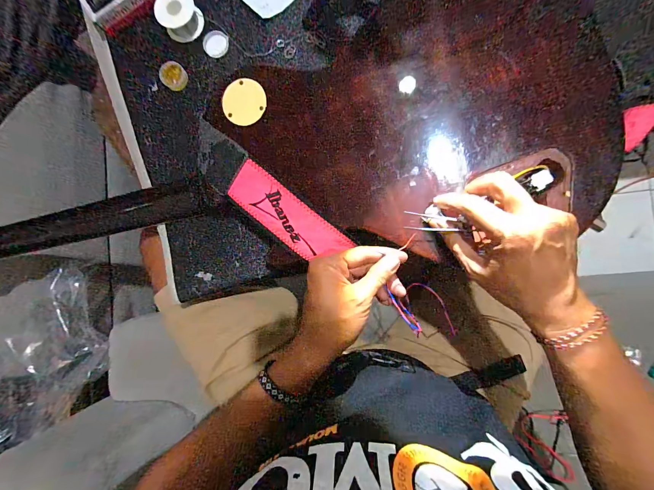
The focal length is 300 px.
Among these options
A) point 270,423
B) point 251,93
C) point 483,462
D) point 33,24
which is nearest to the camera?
point 483,462

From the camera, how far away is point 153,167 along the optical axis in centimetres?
42.2

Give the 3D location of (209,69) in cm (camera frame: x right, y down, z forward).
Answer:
(-16.0, -24.1, 41.7)

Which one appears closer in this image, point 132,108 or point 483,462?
point 483,462

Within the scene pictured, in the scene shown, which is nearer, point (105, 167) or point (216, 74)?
point (216, 74)

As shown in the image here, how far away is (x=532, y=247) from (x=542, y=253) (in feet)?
0.037

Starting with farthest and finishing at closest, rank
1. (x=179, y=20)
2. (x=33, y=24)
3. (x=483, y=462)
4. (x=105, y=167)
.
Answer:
(x=105, y=167)
(x=33, y=24)
(x=179, y=20)
(x=483, y=462)

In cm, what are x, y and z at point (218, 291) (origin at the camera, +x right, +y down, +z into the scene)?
(-14.3, 6.1, 40.0)

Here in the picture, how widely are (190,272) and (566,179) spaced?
44.2 cm

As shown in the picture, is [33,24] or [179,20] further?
[33,24]

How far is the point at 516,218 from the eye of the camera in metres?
0.245

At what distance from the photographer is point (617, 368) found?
0.257 metres

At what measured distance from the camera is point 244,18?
41.3 centimetres

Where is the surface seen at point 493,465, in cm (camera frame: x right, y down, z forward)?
(11.9, 15.8, 21.7)

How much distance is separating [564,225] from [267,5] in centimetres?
44.2

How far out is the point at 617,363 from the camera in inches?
10.14

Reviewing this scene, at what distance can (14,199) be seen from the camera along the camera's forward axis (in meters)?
0.550

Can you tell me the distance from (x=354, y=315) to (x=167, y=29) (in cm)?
44.7

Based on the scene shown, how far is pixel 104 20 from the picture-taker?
0.408 metres

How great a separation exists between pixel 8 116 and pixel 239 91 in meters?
0.503

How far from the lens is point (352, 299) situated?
288mm

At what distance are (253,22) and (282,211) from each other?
27.9 cm

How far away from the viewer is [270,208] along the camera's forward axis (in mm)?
338
